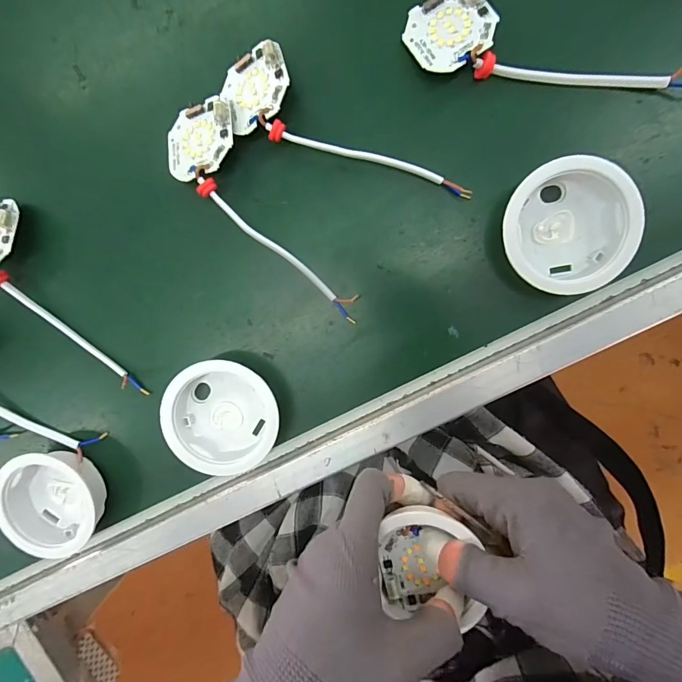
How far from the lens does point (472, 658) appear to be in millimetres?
268

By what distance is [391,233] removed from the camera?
0.832 feet

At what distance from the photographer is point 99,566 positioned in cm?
28.7

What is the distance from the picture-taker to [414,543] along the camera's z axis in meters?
0.238

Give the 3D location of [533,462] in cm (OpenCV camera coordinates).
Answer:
(16.5, 10.4, 35.0)

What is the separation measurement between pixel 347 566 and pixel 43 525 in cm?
23.5

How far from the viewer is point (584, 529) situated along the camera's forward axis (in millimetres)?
204

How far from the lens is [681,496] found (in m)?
1.024

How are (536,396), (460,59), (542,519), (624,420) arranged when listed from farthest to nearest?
(624,420)
(536,396)
(460,59)
(542,519)

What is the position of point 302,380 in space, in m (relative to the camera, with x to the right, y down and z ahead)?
(-0.025, 0.026, 0.270)

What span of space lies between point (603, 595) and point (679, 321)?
39.63 inches

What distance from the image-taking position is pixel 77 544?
0.886 ft

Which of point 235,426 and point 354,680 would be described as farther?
point 235,426

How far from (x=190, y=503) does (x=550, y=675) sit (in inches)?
9.66

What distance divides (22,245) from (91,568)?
0.230 meters

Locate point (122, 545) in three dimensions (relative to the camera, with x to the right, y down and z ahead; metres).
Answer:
(-0.154, 0.144, 0.287)

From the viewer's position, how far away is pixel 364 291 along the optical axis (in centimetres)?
26.1

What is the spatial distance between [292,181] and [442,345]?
14.1 centimetres

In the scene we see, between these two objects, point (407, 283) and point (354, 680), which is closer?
point (354, 680)

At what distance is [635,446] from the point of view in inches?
40.46

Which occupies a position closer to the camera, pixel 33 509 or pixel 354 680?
pixel 354 680

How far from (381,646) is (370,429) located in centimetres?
11.1

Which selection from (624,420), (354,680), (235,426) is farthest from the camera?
(624,420)
